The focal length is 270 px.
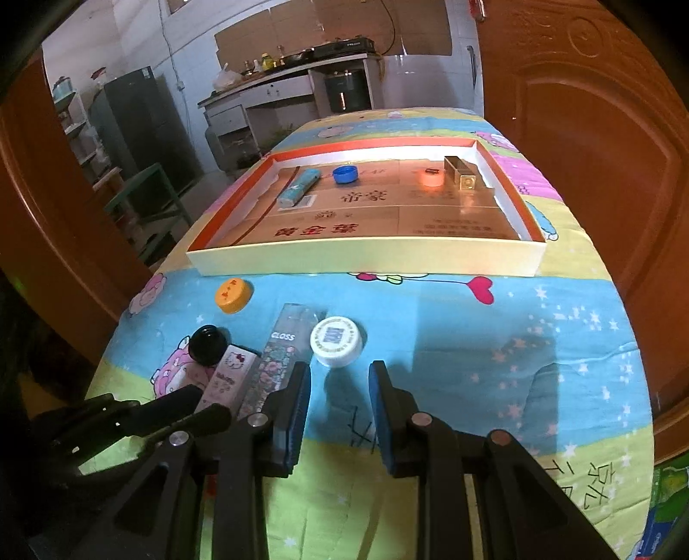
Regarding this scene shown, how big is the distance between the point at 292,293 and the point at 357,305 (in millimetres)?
52

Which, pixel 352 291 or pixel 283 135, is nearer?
pixel 352 291

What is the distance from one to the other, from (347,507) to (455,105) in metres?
2.119

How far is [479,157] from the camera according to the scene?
26.6 cm

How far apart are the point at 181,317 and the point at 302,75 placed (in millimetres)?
1573

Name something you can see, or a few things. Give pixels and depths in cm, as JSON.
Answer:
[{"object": "white cap", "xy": [335, 340], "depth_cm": 15.1}]

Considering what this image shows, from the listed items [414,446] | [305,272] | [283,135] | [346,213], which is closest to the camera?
[414,446]

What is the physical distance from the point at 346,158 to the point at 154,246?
4.732 ft

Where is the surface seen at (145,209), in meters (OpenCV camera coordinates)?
(-1.891, -0.881, 1.906)

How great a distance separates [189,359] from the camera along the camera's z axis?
178mm

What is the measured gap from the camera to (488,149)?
31.8cm

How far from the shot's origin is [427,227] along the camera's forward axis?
8.05 inches

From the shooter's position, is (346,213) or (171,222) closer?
(346,213)

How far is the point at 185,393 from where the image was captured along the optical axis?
0.137 meters

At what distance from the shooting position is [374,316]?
17.0cm

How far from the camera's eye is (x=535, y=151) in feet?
1.442

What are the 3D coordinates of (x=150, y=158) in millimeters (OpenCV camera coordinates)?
(-1817, -1348, 1739)

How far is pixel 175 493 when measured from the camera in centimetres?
4.2
